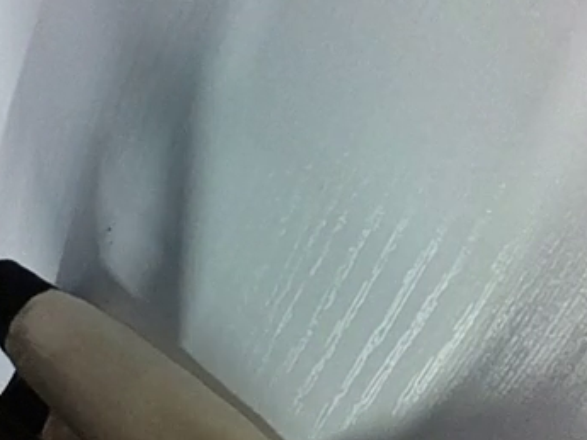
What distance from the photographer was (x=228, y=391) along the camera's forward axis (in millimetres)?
108

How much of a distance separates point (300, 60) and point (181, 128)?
3.0cm

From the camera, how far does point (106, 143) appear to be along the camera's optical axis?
0.129m

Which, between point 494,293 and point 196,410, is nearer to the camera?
point 494,293

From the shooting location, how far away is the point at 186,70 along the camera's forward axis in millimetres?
112

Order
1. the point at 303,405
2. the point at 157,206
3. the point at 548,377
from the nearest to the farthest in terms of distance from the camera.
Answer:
the point at 548,377, the point at 303,405, the point at 157,206

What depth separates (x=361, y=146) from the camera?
9.0 cm

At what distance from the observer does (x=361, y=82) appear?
0.294 feet

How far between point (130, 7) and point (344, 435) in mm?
100

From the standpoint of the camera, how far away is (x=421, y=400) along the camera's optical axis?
85mm

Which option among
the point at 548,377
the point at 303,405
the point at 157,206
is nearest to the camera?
the point at 548,377

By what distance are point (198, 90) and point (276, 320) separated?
0.046 m

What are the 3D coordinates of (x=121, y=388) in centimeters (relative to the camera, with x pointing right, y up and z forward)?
(-3.4, -3.3, 10.9)

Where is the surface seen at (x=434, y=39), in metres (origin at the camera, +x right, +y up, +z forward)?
(0.021, 0.027, 0.082)

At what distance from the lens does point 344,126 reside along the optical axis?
0.092m

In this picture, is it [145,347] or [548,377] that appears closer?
[548,377]

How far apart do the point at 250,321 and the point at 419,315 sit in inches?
1.29

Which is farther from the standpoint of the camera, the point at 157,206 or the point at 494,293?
the point at 157,206

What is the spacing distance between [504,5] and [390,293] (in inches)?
1.80

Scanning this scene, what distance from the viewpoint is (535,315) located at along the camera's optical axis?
7.5 cm

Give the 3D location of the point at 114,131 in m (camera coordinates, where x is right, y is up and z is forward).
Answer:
(-0.040, 0.020, 0.126)

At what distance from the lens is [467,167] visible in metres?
0.080

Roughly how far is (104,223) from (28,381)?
0.132ft
